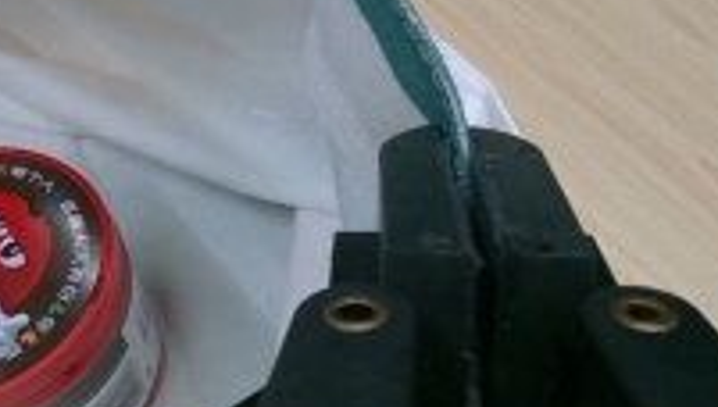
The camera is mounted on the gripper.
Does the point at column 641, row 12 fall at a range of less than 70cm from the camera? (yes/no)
Yes
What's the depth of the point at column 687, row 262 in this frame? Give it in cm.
~27.2cm
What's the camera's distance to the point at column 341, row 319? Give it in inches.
~2.9in
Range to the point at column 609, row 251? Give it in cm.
~27.2cm
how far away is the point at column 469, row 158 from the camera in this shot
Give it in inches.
~4.0in
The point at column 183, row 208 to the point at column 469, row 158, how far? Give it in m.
~0.180m
